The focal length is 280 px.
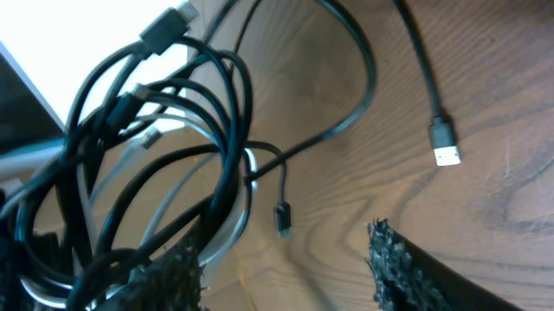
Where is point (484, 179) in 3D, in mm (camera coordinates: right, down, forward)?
(136, 16, 180)

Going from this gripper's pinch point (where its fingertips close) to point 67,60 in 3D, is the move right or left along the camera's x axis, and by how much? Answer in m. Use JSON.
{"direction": "left", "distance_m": 0.462}

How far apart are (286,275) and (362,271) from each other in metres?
0.272

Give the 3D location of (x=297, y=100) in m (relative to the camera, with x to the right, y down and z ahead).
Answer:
(0.028, -0.066, 0.345)

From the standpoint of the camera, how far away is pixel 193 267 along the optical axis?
0.095 meters

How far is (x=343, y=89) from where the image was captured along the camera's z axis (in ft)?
0.884

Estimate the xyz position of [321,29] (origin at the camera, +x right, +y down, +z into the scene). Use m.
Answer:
(0.046, -0.121, 0.272)

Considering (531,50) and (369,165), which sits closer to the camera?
(531,50)

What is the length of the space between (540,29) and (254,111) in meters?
0.370

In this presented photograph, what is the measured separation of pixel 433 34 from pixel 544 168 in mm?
101

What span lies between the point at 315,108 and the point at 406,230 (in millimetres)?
155

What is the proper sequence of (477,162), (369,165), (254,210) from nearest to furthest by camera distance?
1. (477,162)
2. (369,165)
3. (254,210)

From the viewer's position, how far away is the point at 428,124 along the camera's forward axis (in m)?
0.203

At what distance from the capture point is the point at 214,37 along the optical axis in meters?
0.533

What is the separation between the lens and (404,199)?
0.796 ft

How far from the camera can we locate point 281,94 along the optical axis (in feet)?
1.223

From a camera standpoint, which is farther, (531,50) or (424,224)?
(424,224)

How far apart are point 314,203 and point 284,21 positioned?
23.3 cm

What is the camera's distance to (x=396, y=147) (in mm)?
234

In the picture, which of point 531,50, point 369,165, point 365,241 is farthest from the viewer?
point 365,241

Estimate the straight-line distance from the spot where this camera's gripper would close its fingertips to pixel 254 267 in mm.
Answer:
741

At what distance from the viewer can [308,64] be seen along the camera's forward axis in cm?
30.6

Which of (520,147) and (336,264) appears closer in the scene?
(520,147)

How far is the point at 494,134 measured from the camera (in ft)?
0.549

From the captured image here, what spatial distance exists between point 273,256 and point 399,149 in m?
0.448

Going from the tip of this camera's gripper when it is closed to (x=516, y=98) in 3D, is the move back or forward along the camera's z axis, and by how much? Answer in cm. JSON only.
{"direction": "forward", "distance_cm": 5.8}

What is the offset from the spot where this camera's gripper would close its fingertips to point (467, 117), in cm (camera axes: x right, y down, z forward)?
(12.4, -5.9, 8.3)
